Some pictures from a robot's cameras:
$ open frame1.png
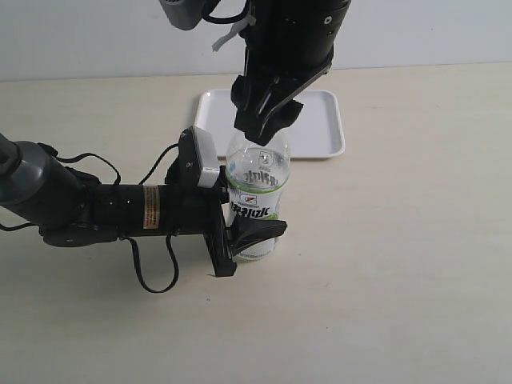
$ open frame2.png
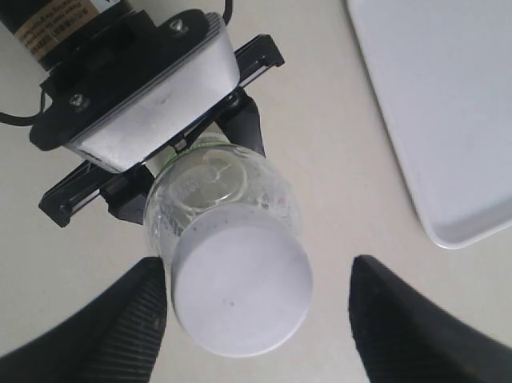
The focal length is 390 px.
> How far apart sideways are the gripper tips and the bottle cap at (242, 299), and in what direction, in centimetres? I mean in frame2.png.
left: 0.5 cm
